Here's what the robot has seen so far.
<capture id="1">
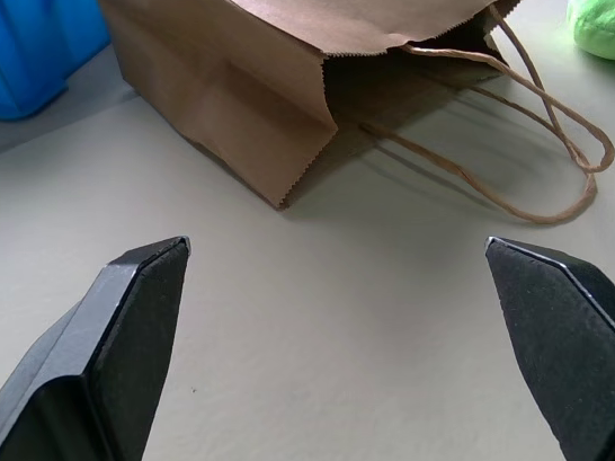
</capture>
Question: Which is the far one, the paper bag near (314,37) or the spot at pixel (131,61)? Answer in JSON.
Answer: {"estimate": "spot at pixel (131,61)"}

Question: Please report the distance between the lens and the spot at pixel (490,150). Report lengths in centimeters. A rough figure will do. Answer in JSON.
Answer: {"estimate_cm": 23}

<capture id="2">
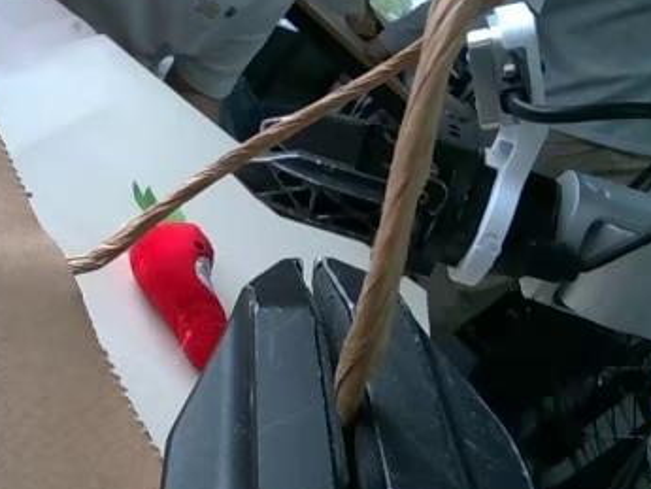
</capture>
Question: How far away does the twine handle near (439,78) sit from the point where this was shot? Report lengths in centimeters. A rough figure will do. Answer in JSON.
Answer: {"estimate_cm": 7}

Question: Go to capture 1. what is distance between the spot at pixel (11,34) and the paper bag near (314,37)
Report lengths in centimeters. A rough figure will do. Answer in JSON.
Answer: {"estimate_cm": 18}

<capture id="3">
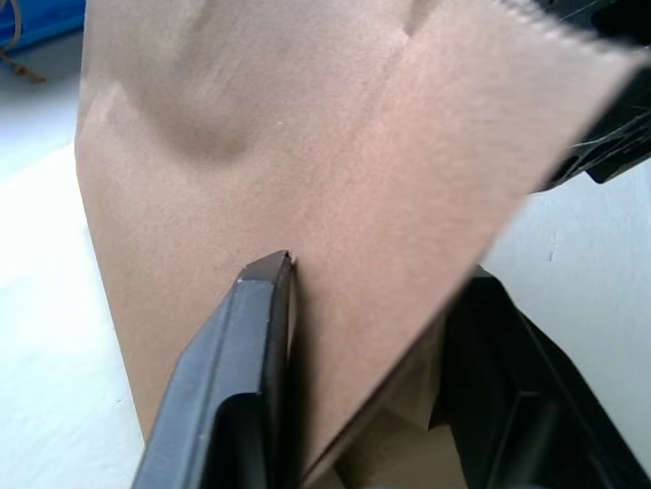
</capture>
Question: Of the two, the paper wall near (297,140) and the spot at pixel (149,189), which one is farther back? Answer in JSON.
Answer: {"estimate": "spot at pixel (149,189)"}

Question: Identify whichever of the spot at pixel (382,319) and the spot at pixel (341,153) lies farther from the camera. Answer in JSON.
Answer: {"estimate": "spot at pixel (341,153)"}

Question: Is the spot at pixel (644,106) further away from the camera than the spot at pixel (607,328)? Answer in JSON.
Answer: {"estimate": false}

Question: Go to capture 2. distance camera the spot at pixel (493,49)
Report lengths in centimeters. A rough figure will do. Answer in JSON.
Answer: {"estimate_cm": 27}

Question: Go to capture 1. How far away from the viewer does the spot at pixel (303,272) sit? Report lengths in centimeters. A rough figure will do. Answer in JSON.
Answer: {"estimate_cm": 18}

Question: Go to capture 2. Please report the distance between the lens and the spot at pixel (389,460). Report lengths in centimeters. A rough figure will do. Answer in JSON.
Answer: {"estimate_cm": 6}

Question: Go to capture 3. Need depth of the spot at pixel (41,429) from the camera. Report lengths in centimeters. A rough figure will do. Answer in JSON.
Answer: {"estimate_cm": 15}

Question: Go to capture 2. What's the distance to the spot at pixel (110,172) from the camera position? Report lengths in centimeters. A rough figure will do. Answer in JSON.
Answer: {"estimate_cm": 49}

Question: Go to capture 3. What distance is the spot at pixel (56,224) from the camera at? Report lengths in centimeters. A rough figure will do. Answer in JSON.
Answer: {"estimate_cm": 20}

